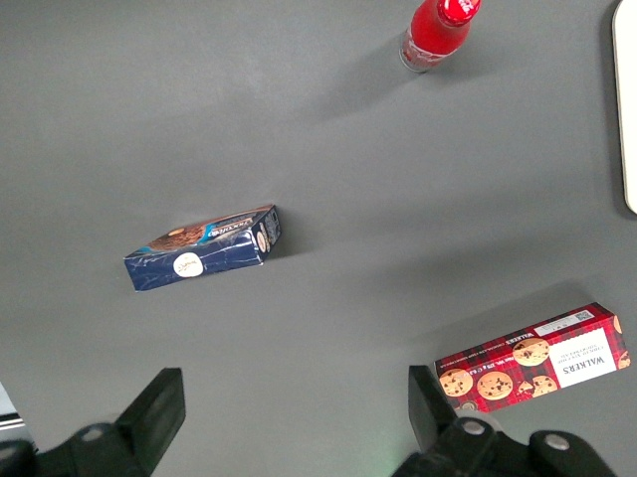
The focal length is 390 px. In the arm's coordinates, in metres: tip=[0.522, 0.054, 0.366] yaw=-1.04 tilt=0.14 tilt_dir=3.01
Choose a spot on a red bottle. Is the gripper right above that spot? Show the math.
Red bottle: pixel (436, 32)
Spot straight below the gripper: (333, 210)
Gap right in the picture ≈ 0.092 m
Gap up in the picture ≈ 0.176 m
Picture right, in the arm's axes = (cos(yaw), sin(yaw)) = (cos(-1.04), sin(-1.04)) = (0.506, -0.862)
Picture up, in the arm's axes = (-sin(yaw), cos(yaw)) = (0.862, 0.506)
Move = gap right × picture right + gap up × picture up = 0.092 × (0.506, -0.862) + 0.176 × (0.862, 0.506) = (0.198, 0.010) m
Target = tip + move = (0.522, 0.054) + (0.198, 0.010) = (0.720, 0.064) m
Distance to move = √(0.198² + 0.010²) = 0.198 m
Lined up (within 0.02 m)? 0.198 ≥ 0.02, so no
